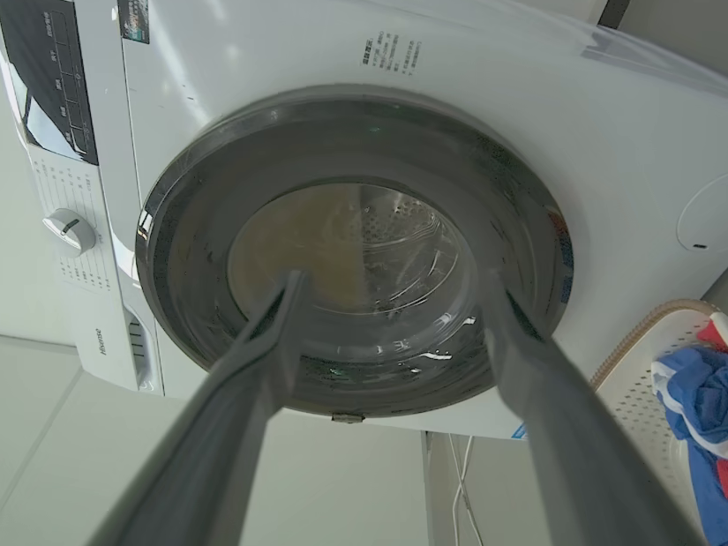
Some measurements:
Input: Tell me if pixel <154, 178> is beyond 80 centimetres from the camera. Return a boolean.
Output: false
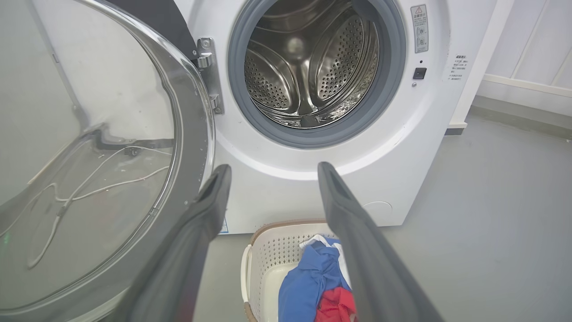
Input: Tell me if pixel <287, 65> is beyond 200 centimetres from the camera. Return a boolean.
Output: false
